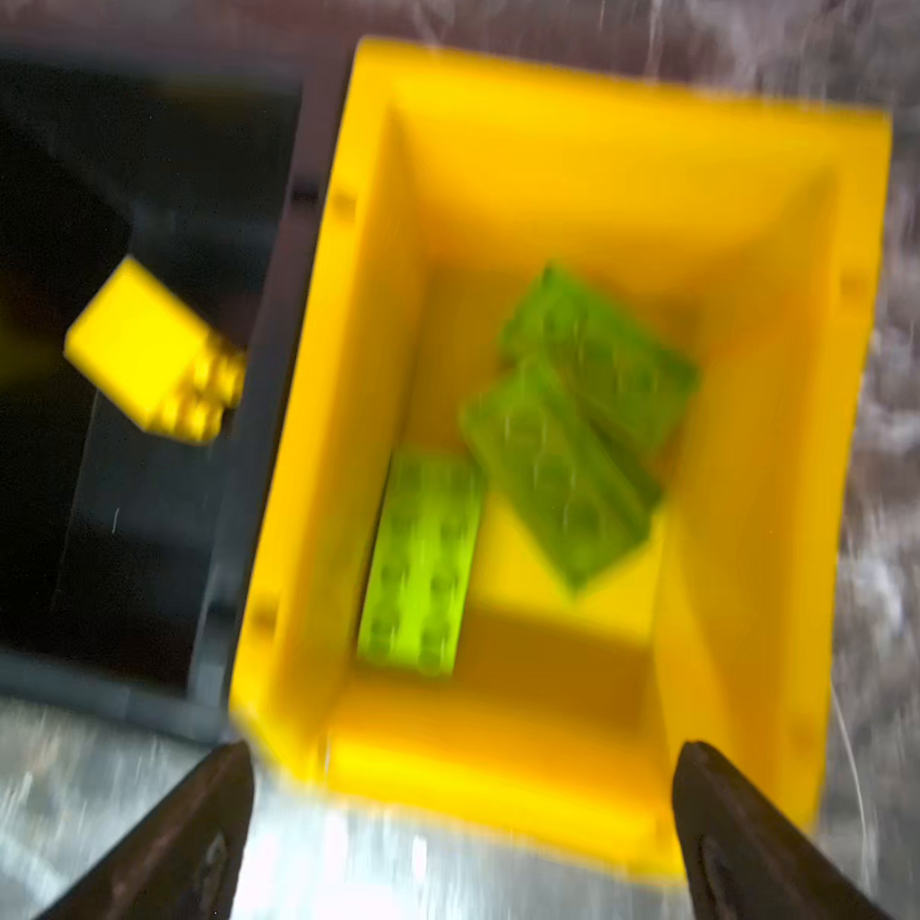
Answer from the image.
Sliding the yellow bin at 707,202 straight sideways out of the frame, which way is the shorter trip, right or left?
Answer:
right
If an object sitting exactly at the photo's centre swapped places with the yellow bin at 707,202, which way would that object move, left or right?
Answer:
right
